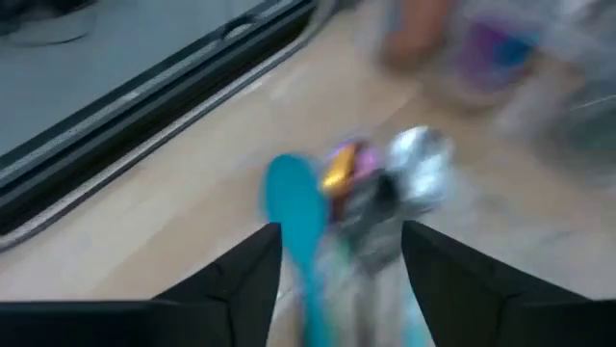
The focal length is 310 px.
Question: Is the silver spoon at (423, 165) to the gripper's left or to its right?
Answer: right

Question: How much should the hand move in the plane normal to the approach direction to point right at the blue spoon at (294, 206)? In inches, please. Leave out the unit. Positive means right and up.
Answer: (-1, -1)

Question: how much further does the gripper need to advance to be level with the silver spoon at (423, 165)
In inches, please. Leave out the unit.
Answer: 3

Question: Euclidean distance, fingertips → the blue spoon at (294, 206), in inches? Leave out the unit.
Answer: 3

